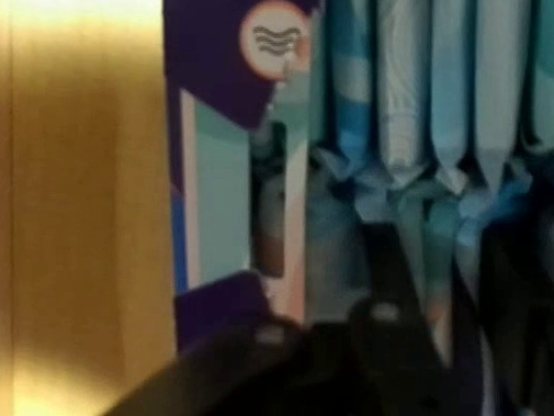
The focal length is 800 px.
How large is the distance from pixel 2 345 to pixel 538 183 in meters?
0.28

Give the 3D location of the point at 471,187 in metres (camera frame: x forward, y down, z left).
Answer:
(0.157, -0.004, -0.038)

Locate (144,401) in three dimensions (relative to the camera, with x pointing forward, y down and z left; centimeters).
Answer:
(10.5, 2.5, 1.7)

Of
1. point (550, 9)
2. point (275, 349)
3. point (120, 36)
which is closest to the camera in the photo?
point (275, 349)

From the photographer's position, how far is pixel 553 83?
0.15 meters

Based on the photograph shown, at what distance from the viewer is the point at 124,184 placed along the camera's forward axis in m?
0.33

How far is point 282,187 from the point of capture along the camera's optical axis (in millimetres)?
161

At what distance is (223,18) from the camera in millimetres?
149

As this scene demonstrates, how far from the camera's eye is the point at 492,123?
0.15 metres

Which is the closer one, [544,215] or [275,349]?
[275,349]

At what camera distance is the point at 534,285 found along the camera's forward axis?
13.9cm

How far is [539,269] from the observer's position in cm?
14.6

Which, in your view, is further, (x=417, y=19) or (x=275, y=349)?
(x=417, y=19)

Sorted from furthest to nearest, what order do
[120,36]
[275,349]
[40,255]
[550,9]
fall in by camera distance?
[40,255] > [120,36] > [550,9] > [275,349]

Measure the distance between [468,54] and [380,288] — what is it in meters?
0.05

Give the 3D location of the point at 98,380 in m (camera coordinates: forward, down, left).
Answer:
(0.360, 0.076, 0.079)

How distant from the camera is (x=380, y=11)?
5.78 inches

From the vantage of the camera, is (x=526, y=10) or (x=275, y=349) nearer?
(x=275, y=349)

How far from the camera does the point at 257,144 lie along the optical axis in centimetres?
15.9

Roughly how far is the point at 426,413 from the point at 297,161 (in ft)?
0.24

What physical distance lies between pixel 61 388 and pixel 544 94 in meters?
0.28

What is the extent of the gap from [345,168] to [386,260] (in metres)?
0.02

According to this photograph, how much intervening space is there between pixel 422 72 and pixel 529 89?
20 mm
